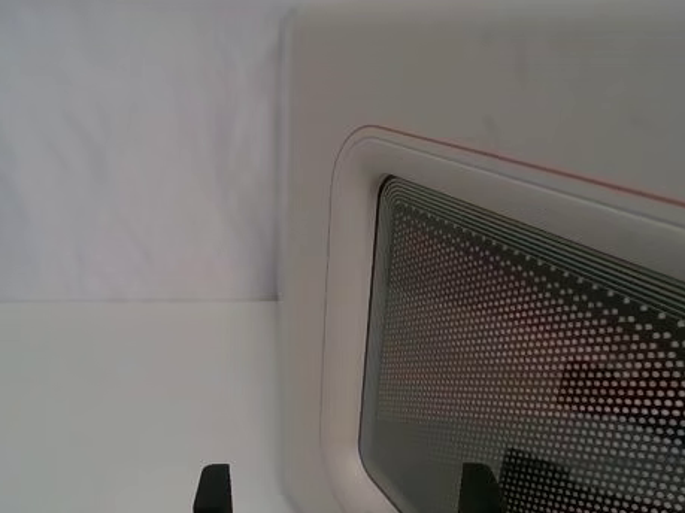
Is point (227, 451) in front of point (663, 471), as seen from the camera? (Y/N) -> N
Work out which of point (296, 486) and point (51, 182) is closer to the camera. -> point (296, 486)
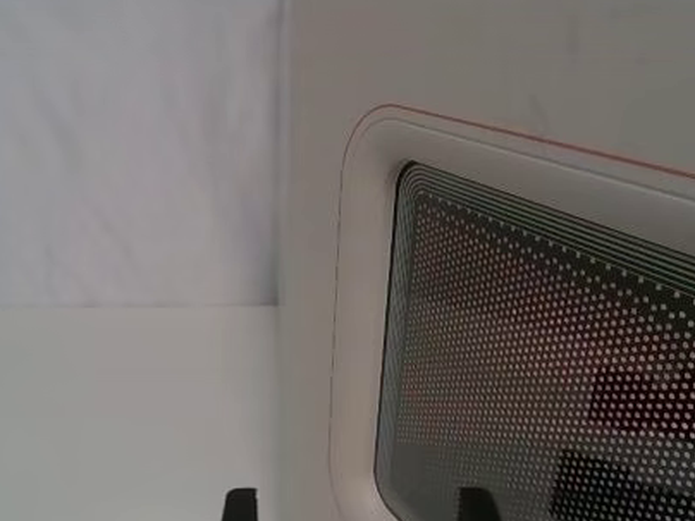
Is point (93, 453) in front of point (267, 54), as seen from the camera? (Y/N) -> Y
Work out which of point (157, 219) and point (676, 260) is closer to the camera. -> point (676, 260)
